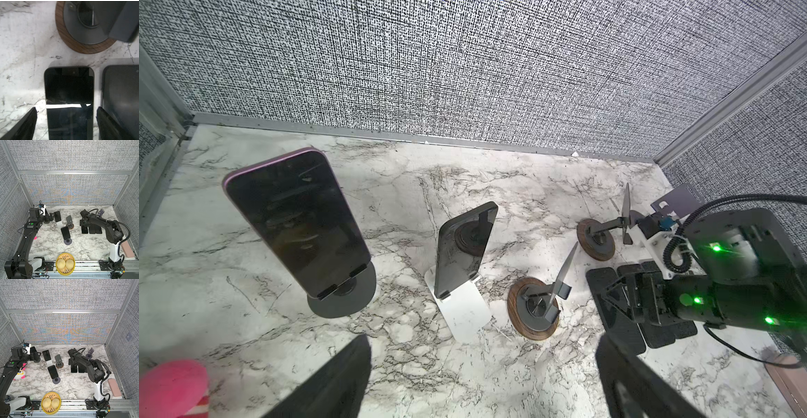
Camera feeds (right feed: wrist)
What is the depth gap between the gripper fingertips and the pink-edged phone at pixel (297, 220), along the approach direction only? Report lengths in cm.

12.7 centimeters more.

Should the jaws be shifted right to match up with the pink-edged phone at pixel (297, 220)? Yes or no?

no

